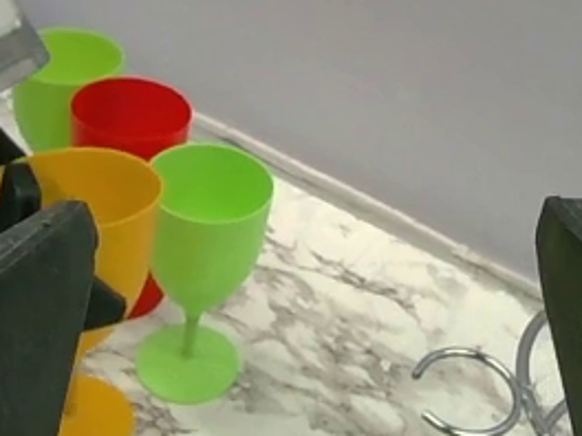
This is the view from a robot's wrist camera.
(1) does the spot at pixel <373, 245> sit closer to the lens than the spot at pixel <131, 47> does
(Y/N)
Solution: Y.
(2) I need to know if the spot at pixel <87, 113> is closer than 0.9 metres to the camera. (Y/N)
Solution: Y.
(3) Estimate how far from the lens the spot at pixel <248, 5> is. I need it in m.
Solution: Approximately 0.827 metres.
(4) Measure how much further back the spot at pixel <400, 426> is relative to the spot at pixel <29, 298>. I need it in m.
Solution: Approximately 0.516 metres.
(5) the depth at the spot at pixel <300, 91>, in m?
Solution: Approximately 0.841 metres.
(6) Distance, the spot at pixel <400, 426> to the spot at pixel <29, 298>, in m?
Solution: Approximately 0.546 metres.
